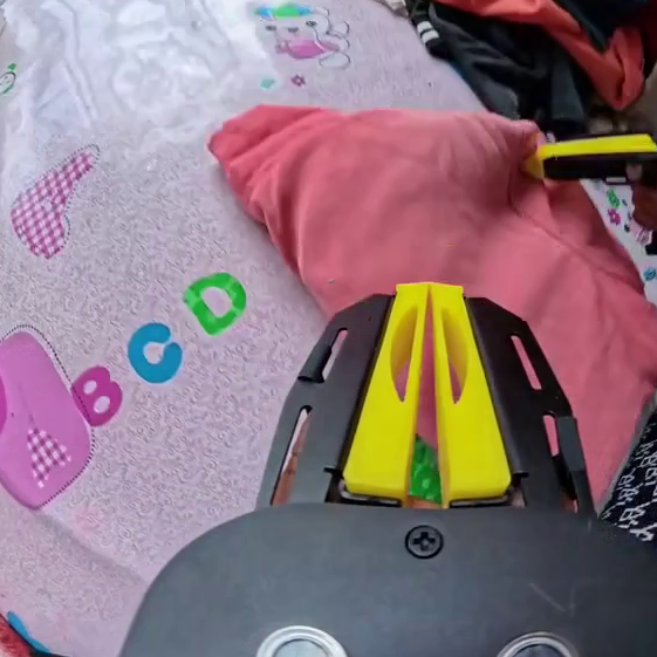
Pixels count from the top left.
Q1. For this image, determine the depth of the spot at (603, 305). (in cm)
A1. 21.6

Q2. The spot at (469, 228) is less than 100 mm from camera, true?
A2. Nope.

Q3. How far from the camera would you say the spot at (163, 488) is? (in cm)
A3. 23.2

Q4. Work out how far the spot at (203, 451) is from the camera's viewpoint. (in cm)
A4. 23.6

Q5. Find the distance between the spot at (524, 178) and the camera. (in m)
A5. 0.226

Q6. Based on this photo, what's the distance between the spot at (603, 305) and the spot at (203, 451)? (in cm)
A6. 34.9

